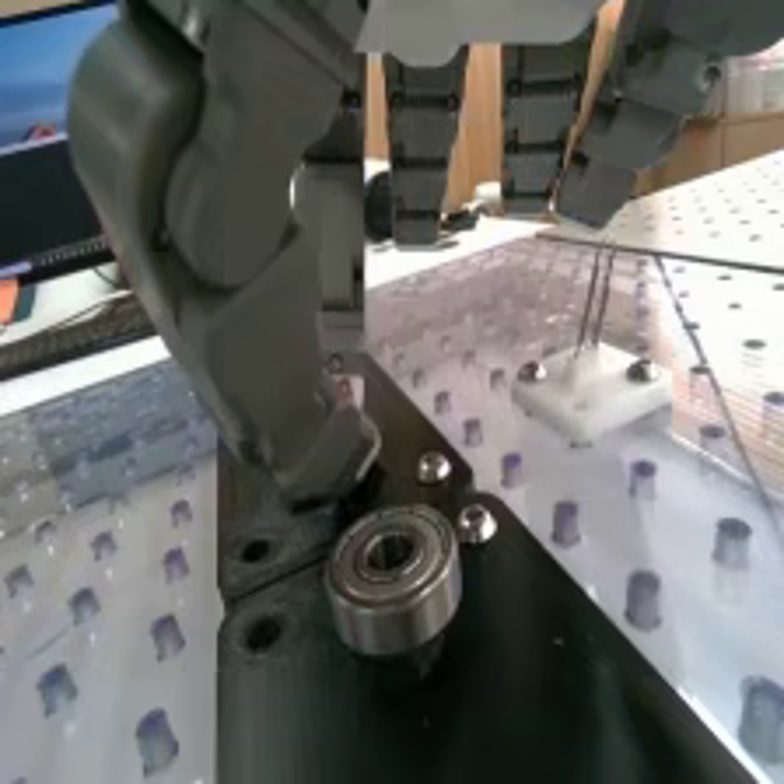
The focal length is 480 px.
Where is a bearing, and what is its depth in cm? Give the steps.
Pixel: (397, 582)
Endpoints: (327, 581), (460, 581)
Apparent size = 460 − 327 = 133 px
Actual size ≈ 2.3 cm
Depth = focal length × actual size / apparent size = 480 × 2.3 / 133 = 8.3 cm
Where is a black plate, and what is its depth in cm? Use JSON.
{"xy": [523, 701], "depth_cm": 7.6}
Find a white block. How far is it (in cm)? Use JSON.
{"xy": [593, 393], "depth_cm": 15.3}
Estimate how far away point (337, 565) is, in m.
0.087
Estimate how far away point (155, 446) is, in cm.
21.6
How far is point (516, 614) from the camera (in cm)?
9.0
